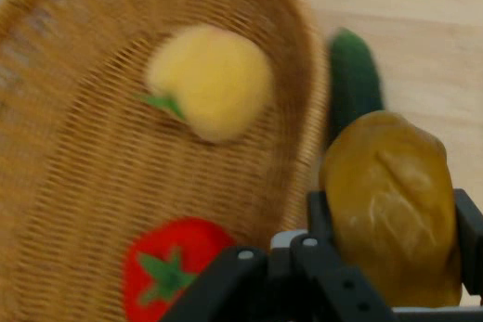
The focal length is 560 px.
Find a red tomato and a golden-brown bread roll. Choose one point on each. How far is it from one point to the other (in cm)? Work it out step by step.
Red tomato: pixel (170, 270), depth: about 32.4 cm
Golden-brown bread roll: pixel (394, 208), depth: about 17.1 cm
Difference in the image plane: about 11.4 cm
Depth difference = 32.4 - 17.1 = 15.3 cm
Total distance = sqrt(difference in the image plane^2 + depth difference^2) = sqrt(11.4^2 + 15.3^2) = 19.1 cm
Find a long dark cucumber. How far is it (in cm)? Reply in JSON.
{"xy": [354, 83], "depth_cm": 36.6}
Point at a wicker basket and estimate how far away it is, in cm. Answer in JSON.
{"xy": [55, 166], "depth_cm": 43.0}
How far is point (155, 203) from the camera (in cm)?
40.8
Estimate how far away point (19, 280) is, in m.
0.409
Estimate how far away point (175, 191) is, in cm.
40.9
